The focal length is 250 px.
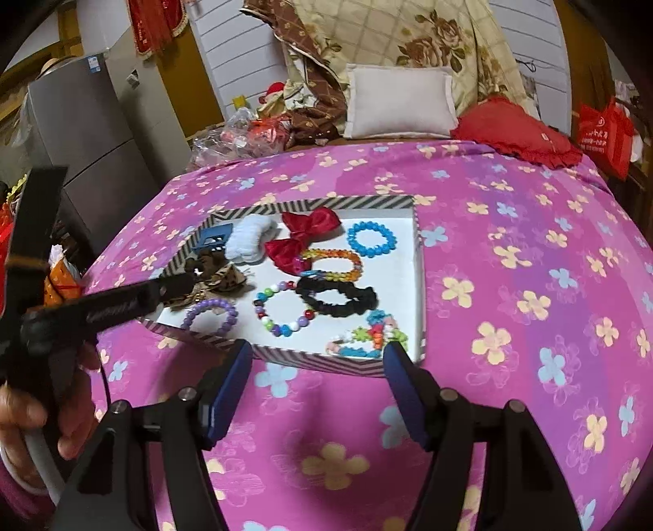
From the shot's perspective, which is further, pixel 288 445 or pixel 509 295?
pixel 509 295

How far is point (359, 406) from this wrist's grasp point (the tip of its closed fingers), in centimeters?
8.1

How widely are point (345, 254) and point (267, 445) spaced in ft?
0.706

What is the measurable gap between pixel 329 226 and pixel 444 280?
0.154 m

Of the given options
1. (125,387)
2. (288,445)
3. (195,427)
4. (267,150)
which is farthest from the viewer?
(267,150)

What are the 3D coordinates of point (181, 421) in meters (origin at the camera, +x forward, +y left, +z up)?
(0.061, 0.042, -0.044)

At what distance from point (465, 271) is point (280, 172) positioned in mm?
484

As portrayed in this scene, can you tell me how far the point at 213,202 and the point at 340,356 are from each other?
52.2 cm

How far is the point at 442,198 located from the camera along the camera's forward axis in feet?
1.106

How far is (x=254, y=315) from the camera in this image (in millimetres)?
261

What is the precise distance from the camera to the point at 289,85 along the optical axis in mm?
806

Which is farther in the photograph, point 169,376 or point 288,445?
point 169,376

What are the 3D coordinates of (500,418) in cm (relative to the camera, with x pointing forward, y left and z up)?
(6.1, -6.7, -5.0)

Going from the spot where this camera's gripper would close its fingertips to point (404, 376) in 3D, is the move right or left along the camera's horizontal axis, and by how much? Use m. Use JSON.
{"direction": "right", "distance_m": 0.034}

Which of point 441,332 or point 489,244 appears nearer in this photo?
point 441,332

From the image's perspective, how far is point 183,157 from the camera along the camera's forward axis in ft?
4.458

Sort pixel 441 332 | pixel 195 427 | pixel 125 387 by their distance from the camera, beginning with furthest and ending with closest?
pixel 125 387 > pixel 441 332 > pixel 195 427

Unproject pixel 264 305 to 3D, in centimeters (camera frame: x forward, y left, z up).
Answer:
(26.8, 5.5, -2.8)

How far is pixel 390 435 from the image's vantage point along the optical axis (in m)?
0.149

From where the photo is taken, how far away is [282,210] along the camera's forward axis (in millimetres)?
364

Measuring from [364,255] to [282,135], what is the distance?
771mm

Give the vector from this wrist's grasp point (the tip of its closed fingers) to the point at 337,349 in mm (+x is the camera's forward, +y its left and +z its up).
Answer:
(79, -18, -24)

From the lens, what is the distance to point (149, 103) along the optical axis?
107.8 cm

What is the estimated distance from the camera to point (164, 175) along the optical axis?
1.499m

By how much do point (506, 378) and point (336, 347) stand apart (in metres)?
0.152

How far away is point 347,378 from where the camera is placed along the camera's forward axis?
19.0cm

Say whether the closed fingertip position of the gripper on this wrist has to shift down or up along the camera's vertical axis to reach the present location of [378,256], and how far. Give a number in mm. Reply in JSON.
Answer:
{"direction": "up", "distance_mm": 63}
